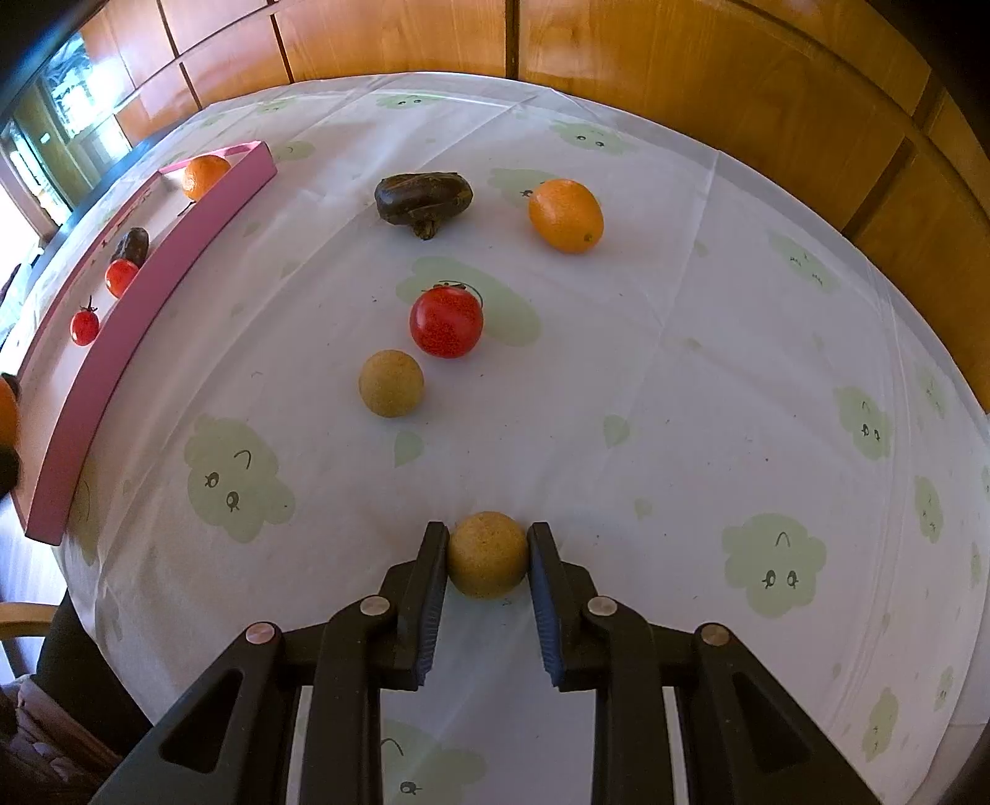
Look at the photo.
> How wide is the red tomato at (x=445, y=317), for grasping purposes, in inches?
about 1 in
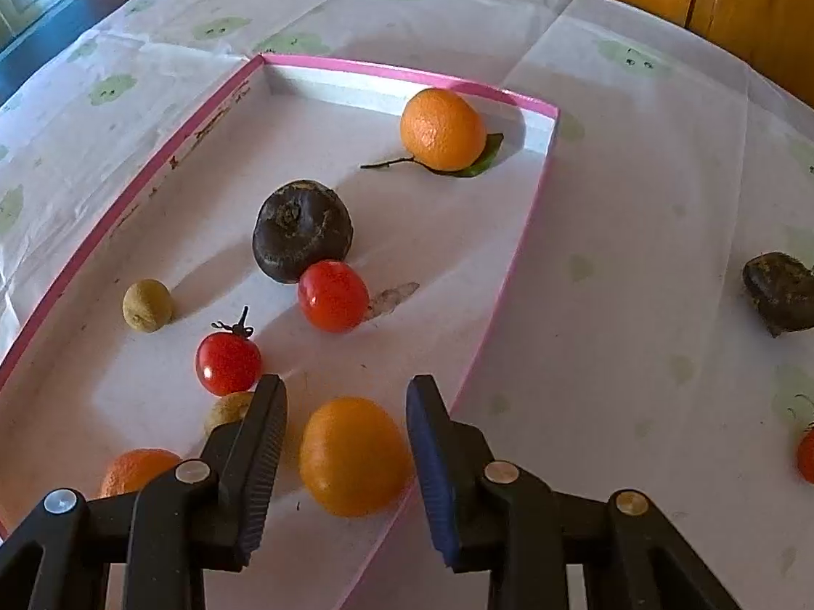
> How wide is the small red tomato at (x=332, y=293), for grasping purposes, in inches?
about 1 in
